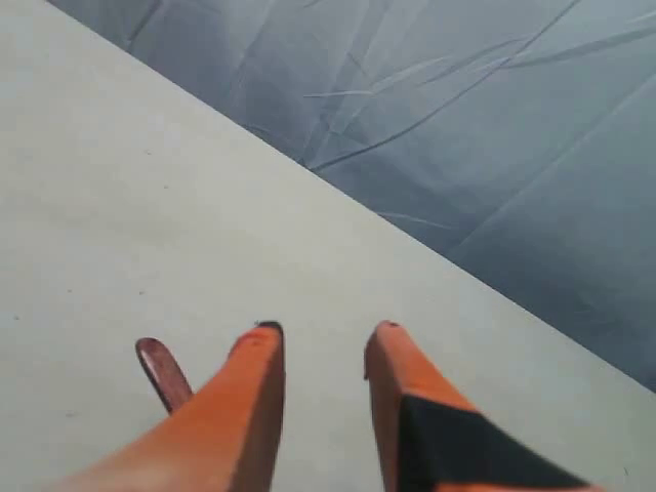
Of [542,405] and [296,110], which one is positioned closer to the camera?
[542,405]

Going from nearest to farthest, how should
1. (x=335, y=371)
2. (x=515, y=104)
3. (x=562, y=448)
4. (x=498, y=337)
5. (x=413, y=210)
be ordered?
1. (x=335, y=371)
2. (x=562, y=448)
3. (x=498, y=337)
4. (x=515, y=104)
5. (x=413, y=210)

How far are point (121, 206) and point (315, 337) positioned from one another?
6.82 inches

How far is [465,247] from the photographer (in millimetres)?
744

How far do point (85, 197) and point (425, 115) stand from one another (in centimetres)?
43.6

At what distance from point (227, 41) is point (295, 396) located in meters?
0.438

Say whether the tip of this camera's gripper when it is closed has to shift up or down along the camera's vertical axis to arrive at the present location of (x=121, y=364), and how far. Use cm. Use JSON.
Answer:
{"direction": "down", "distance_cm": 4.8}

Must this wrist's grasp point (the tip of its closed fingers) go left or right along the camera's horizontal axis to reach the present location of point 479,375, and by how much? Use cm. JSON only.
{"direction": "right", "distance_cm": 14.7}

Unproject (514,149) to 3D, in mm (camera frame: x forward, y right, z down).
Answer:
(654, 242, -96)

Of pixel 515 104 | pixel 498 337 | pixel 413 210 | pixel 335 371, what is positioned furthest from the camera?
pixel 413 210

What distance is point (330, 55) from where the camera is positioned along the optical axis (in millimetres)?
617

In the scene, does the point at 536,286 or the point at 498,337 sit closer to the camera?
the point at 498,337

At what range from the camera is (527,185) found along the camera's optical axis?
0.676 m

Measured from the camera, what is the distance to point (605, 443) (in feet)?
1.831

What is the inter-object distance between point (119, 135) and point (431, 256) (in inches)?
14.33

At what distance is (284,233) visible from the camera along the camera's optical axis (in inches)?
17.92

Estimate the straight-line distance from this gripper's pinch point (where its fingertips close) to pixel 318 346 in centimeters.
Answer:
27.6

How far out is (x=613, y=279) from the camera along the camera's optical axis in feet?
2.412

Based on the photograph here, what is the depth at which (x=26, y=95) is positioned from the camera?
374 mm

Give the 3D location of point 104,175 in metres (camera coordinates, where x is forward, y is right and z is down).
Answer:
(0.369, -0.162, -0.035)

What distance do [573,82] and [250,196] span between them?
0.414 m

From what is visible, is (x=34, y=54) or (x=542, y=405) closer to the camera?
(x=34, y=54)

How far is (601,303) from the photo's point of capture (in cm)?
76.3

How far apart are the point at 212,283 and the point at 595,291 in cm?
61.8

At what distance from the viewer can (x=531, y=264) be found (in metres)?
0.743

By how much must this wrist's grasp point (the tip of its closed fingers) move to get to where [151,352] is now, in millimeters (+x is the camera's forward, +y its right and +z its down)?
(111, -81, 27)

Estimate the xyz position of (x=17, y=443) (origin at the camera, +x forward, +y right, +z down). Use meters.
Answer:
(0.233, -0.141, 0.101)
